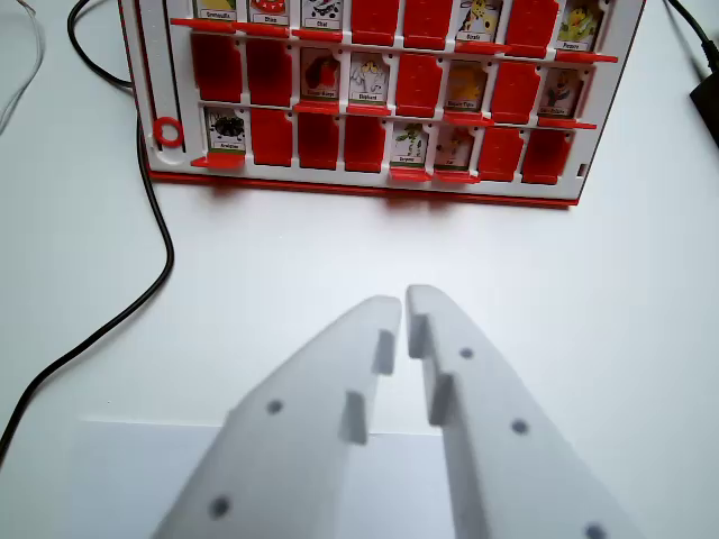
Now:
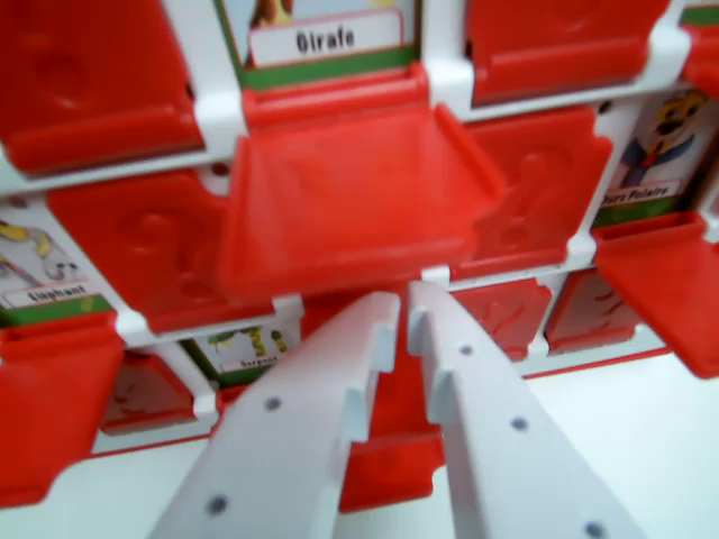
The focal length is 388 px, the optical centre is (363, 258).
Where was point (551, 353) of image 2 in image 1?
[522, 180]
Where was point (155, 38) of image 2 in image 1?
[448, 23]
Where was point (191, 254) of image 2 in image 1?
[423, 83]
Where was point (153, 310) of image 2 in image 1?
[402, 103]
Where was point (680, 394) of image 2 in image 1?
[581, 229]
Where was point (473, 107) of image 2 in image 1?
[506, 55]
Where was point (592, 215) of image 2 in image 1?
[537, 107]
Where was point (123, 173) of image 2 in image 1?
[424, 51]
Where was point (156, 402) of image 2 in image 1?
[372, 157]
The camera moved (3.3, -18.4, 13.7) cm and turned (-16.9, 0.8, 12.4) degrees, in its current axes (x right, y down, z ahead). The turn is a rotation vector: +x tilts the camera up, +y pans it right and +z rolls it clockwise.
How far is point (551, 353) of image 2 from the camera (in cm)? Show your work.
In image 1: (522, 180)
Lens distortion: small
Corrected for the turn = (522, 180) rotated by (16.9, -0.8, -12.4) degrees = (499, 13)
Shift in y = 13 - 353 = -340 px
Pixels from centre = 13 - 258 = -245 px
Depth = (focal length * move down - pixels from centre * move ahead) / shift = (388 * (-18.4) - (-245) * 13.7) / (-340) = (-7139.2 - (-3356.5)) / (-340) = -3782.7 / (-340) = 11.1 cm
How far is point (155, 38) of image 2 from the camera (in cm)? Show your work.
In image 1: (448, 23)
Lens distortion: small
Corrected for the turn = (448, 23) rotated by (16.9, -0.8, -12.4) degrees = (384, -191)
Shift in x = 384 - 155 = 229 px
Pixels from centre = 384 - 363 = 21 px
Depth = (focal length * move right - pixels from centre * move ahead) / shift = (388 * 3.3 - 21 * 13.7) / 229 = (1280.4 - 287.7) / 229 = 992.7 / 229 = 4.3 cm
